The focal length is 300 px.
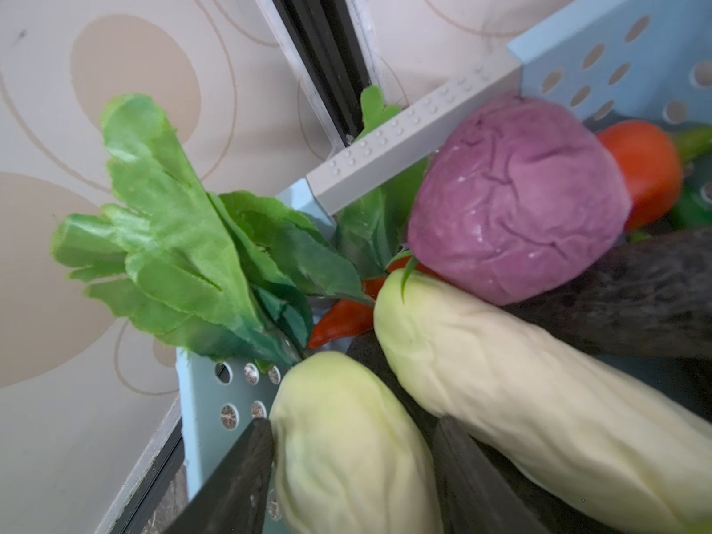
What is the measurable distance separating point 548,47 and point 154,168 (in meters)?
0.127

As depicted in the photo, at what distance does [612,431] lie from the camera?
67mm

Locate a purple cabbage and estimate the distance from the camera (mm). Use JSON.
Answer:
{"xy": [516, 198], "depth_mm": 77}

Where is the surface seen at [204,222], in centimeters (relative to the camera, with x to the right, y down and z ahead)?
(-4.4, -1.2, 8.5)

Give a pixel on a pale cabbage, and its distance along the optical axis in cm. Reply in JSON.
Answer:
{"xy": [345, 462], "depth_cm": 7.3}

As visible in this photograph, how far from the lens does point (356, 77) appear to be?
220 millimetres

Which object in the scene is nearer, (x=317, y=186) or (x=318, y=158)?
(x=317, y=186)

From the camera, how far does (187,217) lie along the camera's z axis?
3.31 inches

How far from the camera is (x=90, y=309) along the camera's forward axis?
170 millimetres

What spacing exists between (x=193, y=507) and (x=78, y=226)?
0.262 feet

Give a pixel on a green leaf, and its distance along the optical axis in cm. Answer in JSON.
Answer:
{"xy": [169, 221], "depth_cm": 8.3}

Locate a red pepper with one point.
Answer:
(345, 318)

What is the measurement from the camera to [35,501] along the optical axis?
0.187 meters

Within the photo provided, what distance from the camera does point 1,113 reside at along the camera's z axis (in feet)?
0.383

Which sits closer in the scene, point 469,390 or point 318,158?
point 469,390

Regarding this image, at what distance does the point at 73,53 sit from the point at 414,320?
17.6 centimetres

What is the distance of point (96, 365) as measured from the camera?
0.184 m

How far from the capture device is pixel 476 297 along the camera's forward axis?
0.311 ft

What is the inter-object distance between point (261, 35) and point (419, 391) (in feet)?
0.699

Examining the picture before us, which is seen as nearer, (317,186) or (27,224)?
(317,186)

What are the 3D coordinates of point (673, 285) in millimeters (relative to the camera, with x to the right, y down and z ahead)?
(91, 5, 87)
